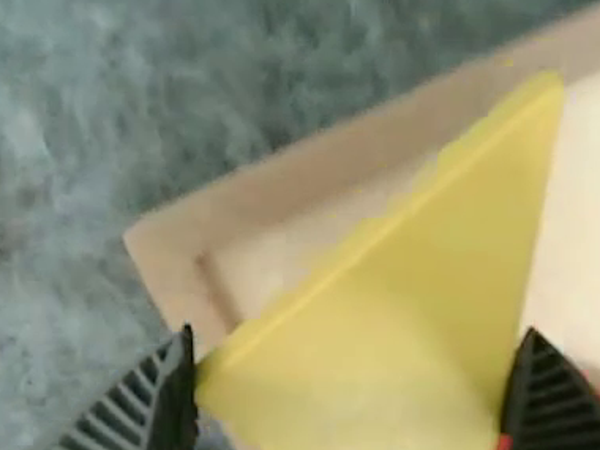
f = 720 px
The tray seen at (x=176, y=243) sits 0.129 m from the camera.
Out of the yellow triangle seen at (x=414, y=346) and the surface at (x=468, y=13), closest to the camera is the yellow triangle seen at (x=414, y=346).
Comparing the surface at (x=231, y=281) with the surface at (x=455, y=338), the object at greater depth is the surface at (x=231, y=281).
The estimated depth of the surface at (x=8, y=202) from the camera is 0.130 m.
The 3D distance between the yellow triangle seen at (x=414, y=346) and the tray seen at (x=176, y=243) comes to 0.048 m.
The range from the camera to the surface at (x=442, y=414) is 0.108 m.
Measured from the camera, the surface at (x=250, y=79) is 0.129 m away.
